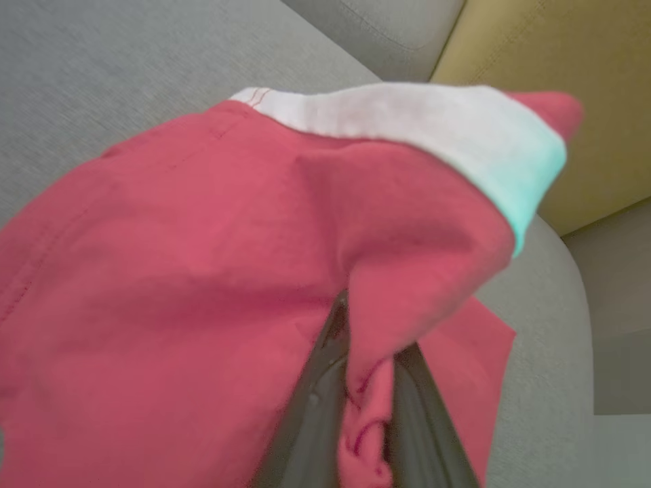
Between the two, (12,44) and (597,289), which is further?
(597,289)

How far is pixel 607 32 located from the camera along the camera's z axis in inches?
11.70

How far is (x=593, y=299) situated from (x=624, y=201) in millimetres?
135

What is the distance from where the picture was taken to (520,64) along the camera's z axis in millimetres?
357

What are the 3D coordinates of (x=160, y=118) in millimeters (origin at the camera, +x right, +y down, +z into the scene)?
(-96, -73, 212)

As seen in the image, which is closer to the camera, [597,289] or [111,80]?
[111,80]

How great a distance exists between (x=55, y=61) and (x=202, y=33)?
10.1 cm

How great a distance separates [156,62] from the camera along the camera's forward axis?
231mm

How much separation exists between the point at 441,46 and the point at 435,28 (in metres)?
0.03

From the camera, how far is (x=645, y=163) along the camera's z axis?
0.35 metres

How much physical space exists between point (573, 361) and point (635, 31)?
1.070 ft

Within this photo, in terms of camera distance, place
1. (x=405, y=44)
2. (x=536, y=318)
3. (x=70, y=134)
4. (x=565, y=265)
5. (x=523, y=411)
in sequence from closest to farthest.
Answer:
(x=70, y=134), (x=523, y=411), (x=536, y=318), (x=565, y=265), (x=405, y=44)

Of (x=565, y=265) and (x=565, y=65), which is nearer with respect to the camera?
(x=565, y=65)

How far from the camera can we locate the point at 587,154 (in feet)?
1.23

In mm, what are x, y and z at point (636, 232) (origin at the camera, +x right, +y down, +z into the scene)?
(417, -17, 402)

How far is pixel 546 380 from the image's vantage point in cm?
27.7

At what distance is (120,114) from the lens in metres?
0.20

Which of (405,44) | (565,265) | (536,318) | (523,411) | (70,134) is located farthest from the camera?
(405,44)

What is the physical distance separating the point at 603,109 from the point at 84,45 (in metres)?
0.46

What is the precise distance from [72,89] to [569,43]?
41.7 cm

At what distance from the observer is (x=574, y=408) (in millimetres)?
282

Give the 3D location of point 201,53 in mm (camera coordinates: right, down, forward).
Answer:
(-86, -134, 253)

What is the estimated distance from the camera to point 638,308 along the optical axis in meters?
0.35
